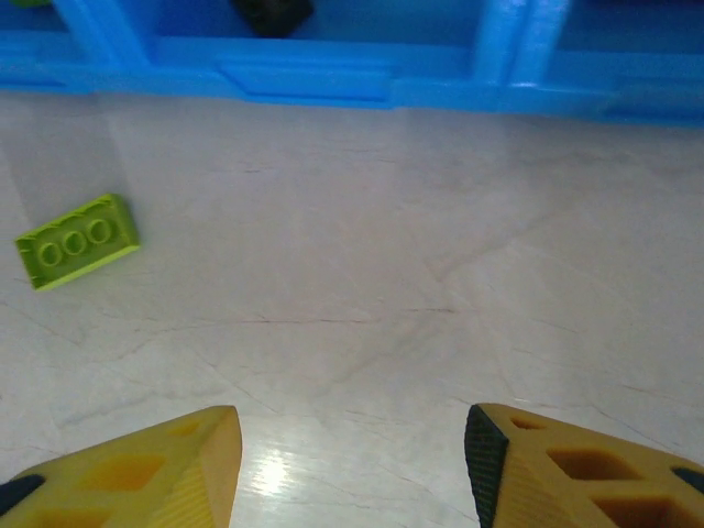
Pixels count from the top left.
<question>Compute the left/right, up/down and forward/back components of the move to the blue tray at <595, 59>, in the hand frame.</question>
<answer>Head 8.7 centimeters right, 7.1 centimeters up and 10.2 centimeters forward.</answer>
<question>How much must you move, and which ways, to put your fingers on the small black cube-like plastic brick at <275, 19>?</question>
<answer>That's 3.6 centimeters left, 8.7 centimeters up and 16.6 centimeters forward.</answer>
<question>Work out how far the lime-green lego brick at <96, 233> is from the camera's viewpoint.</question>
<answer>The lime-green lego brick at <96, 233> sits about 23.2 centimeters away.</answer>
<question>How far do I shift left or right to line up with the lime-green lego brick at <96, 233>?</question>
<answer>Approximately 13.8 centimeters left.</answer>
